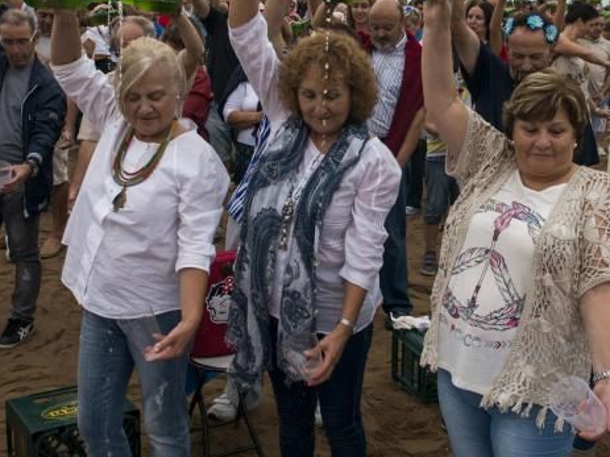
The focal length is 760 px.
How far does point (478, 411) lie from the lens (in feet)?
7.73

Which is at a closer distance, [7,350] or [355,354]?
[355,354]

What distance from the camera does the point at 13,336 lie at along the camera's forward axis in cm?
545

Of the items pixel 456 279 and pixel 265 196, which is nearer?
pixel 456 279

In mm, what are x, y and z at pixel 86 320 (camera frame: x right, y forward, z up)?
(-816, 2985, -342)

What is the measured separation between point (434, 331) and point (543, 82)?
86 centimetres

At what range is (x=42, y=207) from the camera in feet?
17.5

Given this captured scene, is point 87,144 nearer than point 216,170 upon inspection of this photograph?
No

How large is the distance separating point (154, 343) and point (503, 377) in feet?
4.42

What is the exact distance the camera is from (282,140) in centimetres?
283

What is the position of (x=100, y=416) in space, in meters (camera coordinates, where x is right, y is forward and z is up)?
(-0.78, 3.09, -0.72)

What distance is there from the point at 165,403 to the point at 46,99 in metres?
2.72

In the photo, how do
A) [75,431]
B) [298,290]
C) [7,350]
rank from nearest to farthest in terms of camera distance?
[298,290] < [75,431] < [7,350]

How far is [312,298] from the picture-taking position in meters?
2.76

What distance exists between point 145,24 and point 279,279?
3274 mm

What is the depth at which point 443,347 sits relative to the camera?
241 centimetres

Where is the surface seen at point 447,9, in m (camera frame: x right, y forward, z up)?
(0.45, 2.37, 0.70)

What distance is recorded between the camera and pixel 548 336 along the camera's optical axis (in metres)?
2.16

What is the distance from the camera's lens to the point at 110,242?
111 inches

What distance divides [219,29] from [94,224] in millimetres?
3006

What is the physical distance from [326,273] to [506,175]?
0.77 meters

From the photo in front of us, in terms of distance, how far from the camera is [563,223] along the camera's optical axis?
212cm

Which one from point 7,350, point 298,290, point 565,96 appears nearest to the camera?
point 565,96
